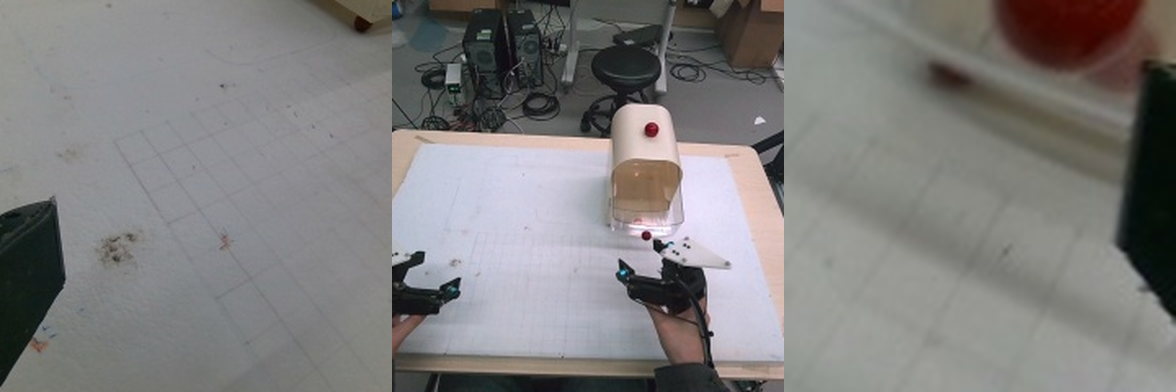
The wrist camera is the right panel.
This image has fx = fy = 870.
I'd like to know which is nearer the camera: the surface at (853, 190) or the surface at (858, 377).

surface at (858, 377)

For the surface at (890, 77) and the surface at (1170, 181), which is farther from the camera?

surface at (890, 77)

Distance between the surface at (1109, 106) and the surface at (898, 389) please
Report lengths in centimeters. Just the number.

8.8

Seen from the camera, which is farther off, the surface at (898, 389) or the surface at (1109, 106)?

surface at (1109, 106)

Is the surface at (821, 245) more distant from the camera than 12 cm?

yes

